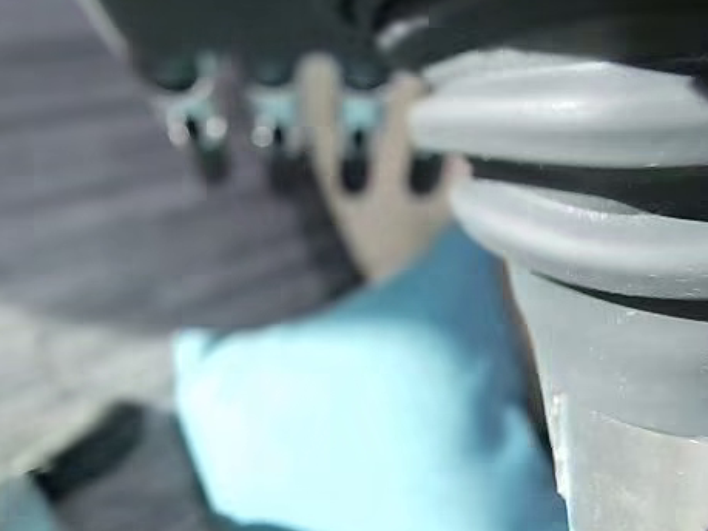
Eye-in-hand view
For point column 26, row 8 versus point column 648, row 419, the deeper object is point column 26, row 8.
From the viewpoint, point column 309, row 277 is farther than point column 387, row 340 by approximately 0.272 m.
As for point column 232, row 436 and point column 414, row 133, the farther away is point column 232, row 436.
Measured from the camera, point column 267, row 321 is 0.583 m away.
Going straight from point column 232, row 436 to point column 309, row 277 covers 0.243 m.
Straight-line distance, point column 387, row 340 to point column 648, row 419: 0.267 m.
